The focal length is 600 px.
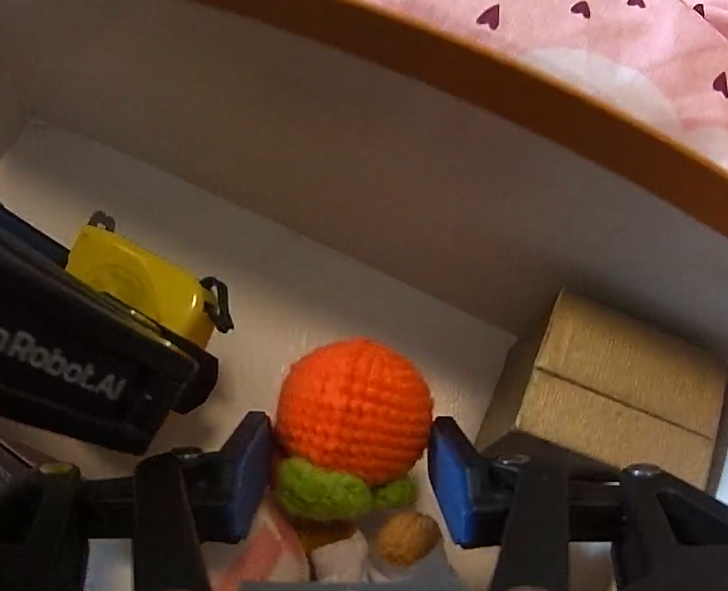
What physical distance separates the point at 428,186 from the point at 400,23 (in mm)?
54

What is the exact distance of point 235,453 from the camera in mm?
108

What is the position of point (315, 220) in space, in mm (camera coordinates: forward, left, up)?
(211, 17, 26)

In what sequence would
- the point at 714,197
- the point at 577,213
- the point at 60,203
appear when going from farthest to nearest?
the point at 60,203 > the point at 577,213 > the point at 714,197

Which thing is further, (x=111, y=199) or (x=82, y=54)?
(x=111, y=199)

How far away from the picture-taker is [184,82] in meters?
0.172

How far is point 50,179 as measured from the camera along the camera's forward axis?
22.7 centimetres

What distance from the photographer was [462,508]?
96mm

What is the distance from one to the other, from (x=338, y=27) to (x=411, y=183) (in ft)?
0.174

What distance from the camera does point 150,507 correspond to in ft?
0.256

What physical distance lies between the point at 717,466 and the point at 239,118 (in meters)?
0.175

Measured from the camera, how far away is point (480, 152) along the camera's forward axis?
14.4 centimetres

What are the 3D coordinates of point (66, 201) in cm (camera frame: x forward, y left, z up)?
(22.4, 12.2, 3.9)

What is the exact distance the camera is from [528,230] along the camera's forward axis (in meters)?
0.161

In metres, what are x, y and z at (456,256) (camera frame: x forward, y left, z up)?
(0.189, -0.029, 0.012)

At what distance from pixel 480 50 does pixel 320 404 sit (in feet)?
0.275

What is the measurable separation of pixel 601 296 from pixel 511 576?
123 mm

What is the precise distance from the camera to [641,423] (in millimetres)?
145

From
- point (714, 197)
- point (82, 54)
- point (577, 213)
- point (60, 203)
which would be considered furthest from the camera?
point (60, 203)

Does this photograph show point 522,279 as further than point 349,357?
Yes

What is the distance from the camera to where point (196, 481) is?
0.097m

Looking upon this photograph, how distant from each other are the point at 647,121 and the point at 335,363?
18.3cm

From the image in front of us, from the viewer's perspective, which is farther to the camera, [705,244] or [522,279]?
[522,279]
